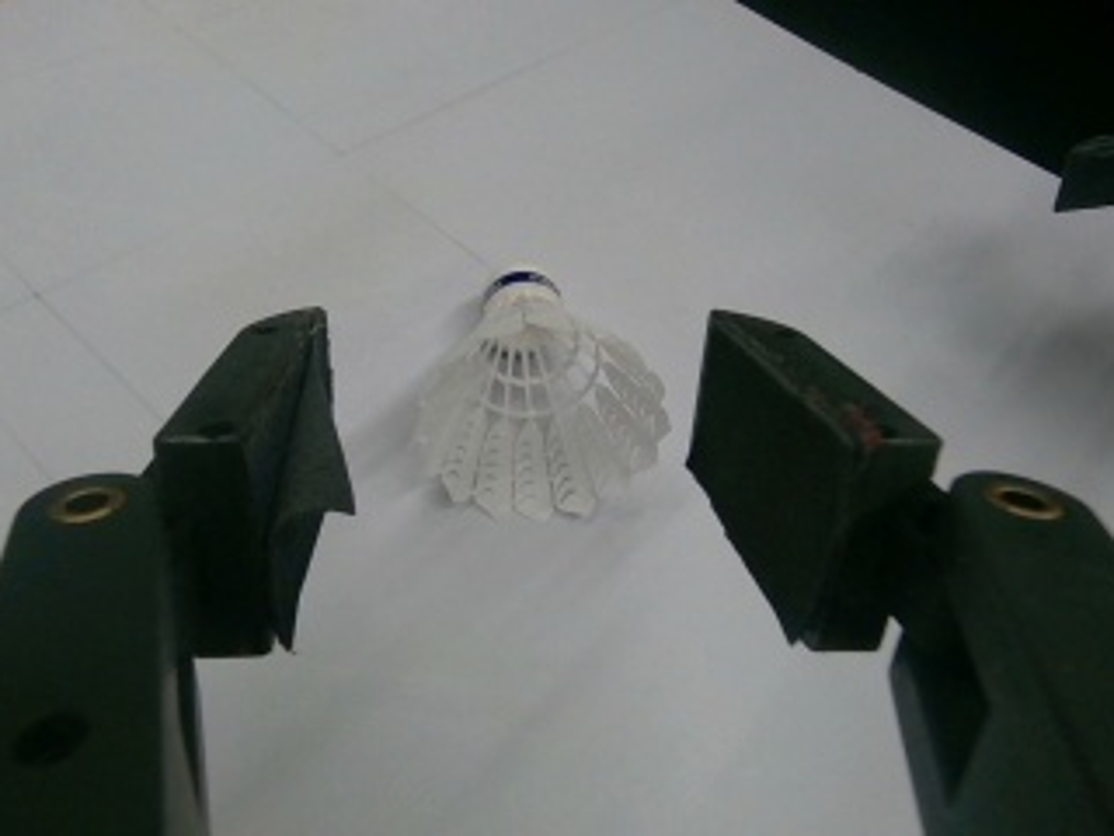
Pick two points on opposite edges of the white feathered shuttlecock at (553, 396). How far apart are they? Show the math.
Real size ≈ 5.8 cm
Endpoints: (469, 499), (604, 335)
Size in the image = √((604 - 469)² + (499 - 335)²) = 212 px
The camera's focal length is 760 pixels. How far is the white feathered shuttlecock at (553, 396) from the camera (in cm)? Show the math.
Distance = focal length × real size / size in the image = 760 × 5.8 / 212 = 20.8 cm
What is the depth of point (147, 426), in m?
0.205
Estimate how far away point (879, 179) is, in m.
0.350
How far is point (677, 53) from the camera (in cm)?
39.1
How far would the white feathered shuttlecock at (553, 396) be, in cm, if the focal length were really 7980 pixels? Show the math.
Distance = focal length × real size / size in the image = 7980 × 5.8 / 212 = 218.3 cm
